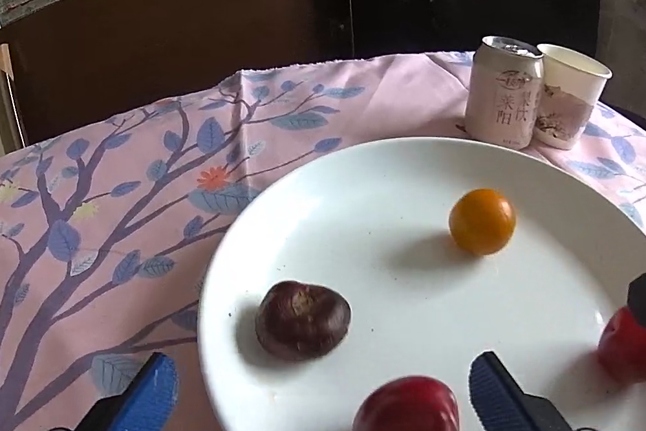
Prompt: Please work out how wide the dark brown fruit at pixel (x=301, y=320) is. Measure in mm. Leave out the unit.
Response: 41

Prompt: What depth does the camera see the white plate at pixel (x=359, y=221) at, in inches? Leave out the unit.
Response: 9.5

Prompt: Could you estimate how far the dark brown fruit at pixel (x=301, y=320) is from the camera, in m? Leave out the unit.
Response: 0.170

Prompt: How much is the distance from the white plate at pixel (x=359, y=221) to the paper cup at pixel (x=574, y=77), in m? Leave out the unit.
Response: 0.230

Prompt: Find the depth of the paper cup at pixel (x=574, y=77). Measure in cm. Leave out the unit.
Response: 26.3

